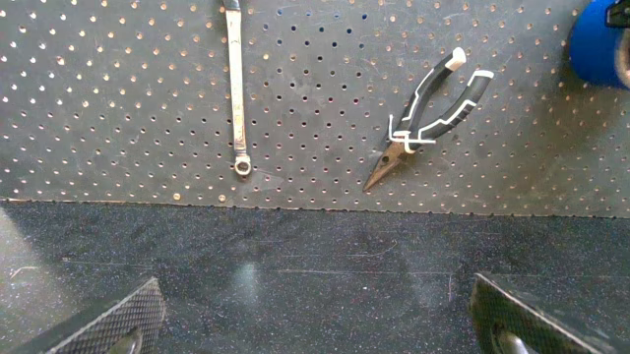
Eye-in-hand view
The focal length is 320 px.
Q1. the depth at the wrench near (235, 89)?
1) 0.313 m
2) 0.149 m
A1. 1

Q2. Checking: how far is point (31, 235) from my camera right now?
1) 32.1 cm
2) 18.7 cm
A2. 1

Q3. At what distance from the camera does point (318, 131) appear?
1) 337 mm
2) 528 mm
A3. 1

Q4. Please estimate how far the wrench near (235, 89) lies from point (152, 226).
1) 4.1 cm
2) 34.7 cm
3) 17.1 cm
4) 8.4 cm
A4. 3

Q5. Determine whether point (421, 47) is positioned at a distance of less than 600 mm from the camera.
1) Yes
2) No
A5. 1

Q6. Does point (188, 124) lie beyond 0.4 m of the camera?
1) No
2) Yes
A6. 1

